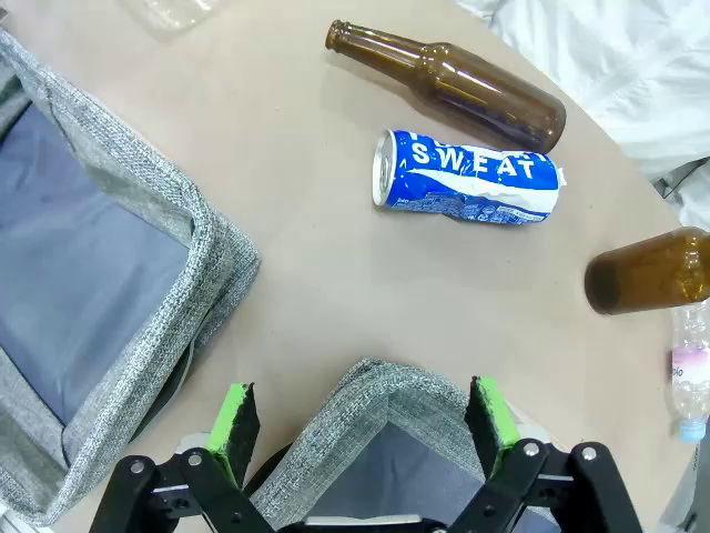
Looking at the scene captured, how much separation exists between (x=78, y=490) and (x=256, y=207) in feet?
0.69

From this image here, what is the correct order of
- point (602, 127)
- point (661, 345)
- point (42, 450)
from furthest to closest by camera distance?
point (602, 127)
point (661, 345)
point (42, 450)

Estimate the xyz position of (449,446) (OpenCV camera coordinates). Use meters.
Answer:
(0.065, 0.118, 0.253)

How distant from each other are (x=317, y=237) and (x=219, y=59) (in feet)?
0.56

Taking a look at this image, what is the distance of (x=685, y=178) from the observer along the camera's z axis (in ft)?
1.08

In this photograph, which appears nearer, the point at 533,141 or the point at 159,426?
the point at 159,426

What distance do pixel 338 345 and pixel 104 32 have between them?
0.35 meters

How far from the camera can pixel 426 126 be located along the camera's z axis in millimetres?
296

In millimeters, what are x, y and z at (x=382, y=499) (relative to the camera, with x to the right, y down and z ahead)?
(18, 153, 244)

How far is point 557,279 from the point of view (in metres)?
0.29

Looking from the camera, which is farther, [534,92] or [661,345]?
[661,345]

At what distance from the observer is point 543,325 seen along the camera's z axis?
0.29m

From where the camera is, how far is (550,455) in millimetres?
91

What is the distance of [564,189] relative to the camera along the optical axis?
30.9 centimetres

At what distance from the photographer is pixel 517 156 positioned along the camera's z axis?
25.5 cm

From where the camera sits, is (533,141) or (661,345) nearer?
(533,141)

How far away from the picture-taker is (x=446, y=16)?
0.32 m

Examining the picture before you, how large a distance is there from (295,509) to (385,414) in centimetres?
8.9

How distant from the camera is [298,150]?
0.28 metres

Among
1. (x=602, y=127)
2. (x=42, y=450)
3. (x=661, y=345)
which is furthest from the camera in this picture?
(x=602, y=127)

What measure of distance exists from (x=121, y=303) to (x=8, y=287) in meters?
0.11

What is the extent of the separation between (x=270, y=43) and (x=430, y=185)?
185 mm

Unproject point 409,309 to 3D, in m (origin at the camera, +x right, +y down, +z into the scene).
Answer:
(0.038, 0.023, 0.273)
